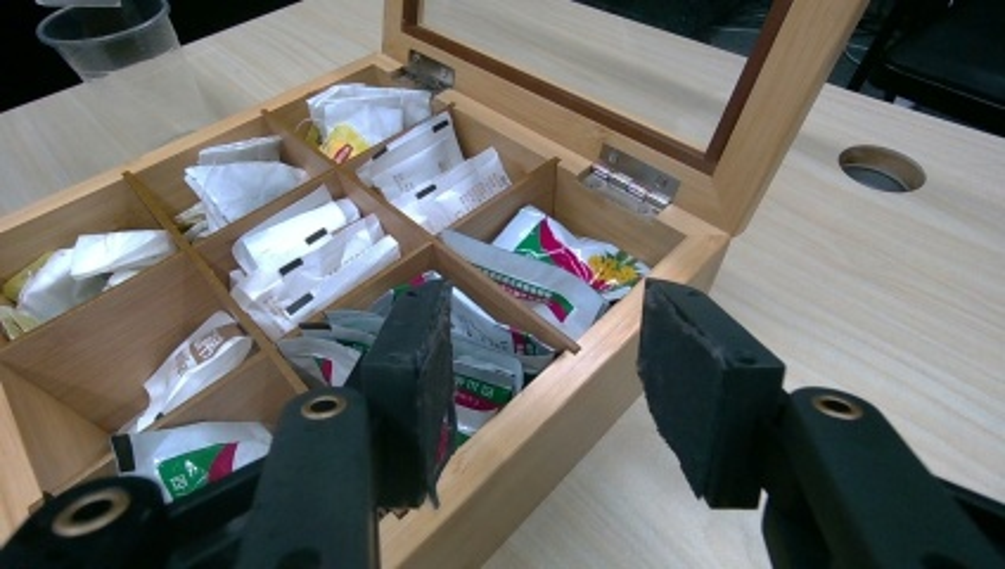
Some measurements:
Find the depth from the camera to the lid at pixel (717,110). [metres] The camera is 0.194 metres from the lid at pixel (717,110).
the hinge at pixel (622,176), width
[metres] Around 0.019 metres, I'd say.
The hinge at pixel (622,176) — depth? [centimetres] The depth is 21.8 centimetres.
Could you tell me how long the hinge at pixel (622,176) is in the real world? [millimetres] I make the hinge at pixel (622,176) about 36 millimetres.
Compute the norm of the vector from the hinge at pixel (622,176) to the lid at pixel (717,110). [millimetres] ~44 millimetres
